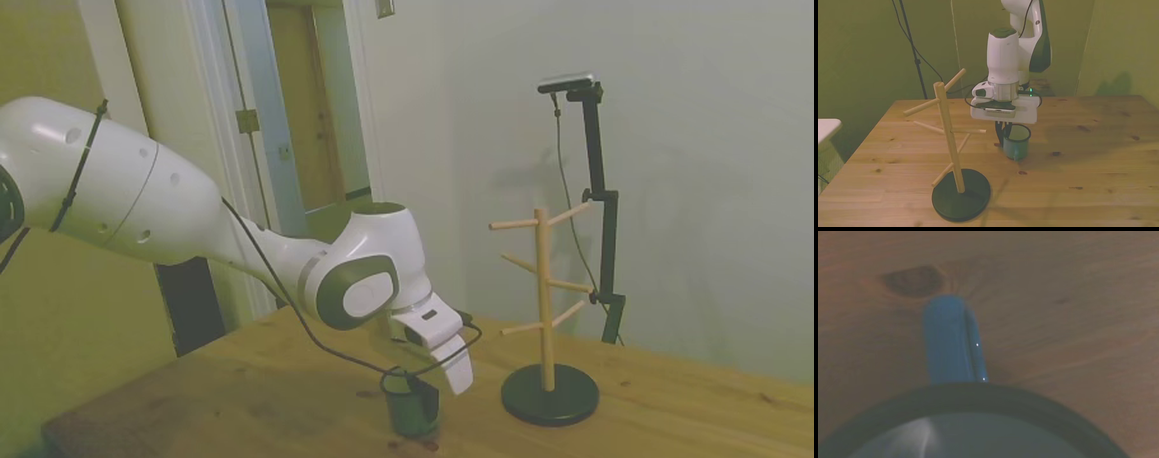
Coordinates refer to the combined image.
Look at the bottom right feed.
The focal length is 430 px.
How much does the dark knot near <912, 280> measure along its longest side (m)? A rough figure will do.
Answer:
0.02
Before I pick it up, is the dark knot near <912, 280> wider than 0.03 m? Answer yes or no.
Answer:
no
